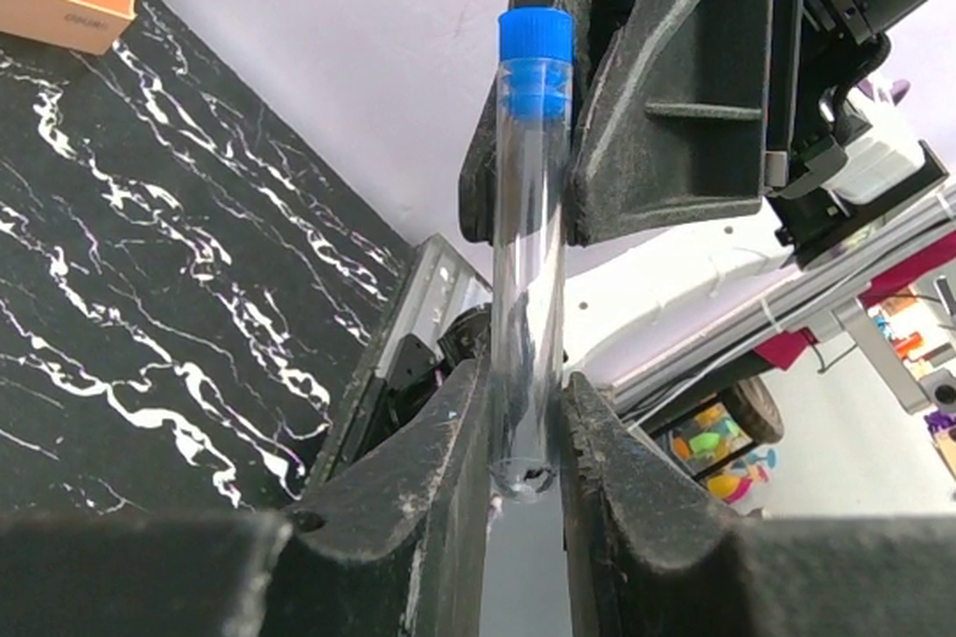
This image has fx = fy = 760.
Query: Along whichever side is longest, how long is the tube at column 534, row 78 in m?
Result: 0.082
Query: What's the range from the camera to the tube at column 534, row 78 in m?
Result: 0.126
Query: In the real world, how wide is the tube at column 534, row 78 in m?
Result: 0.012
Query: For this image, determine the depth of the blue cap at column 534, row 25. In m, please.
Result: 0.124
